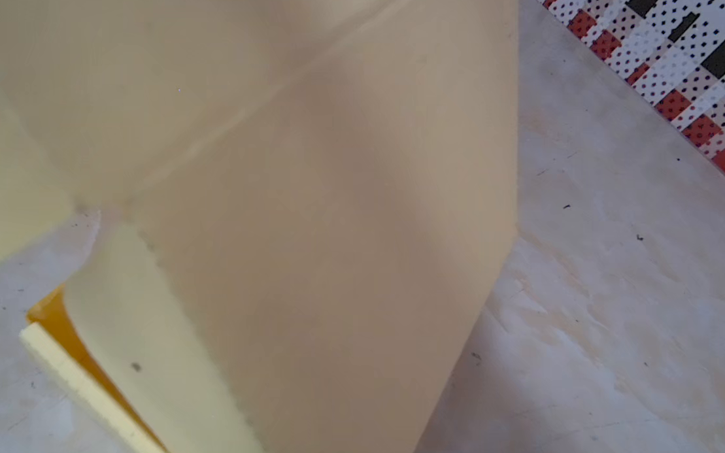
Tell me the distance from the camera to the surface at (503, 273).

That's 23.6 centimetres.

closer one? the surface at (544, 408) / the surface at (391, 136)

Closer: the surface at (391, 136)

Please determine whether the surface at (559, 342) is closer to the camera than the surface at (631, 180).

Yep.

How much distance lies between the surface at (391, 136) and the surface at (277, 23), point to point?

It's about 4.0 centimetres.

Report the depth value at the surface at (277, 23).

Somewhere near 6.8 centimetres.

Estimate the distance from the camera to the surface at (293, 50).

7.1 centimetres from the camera.

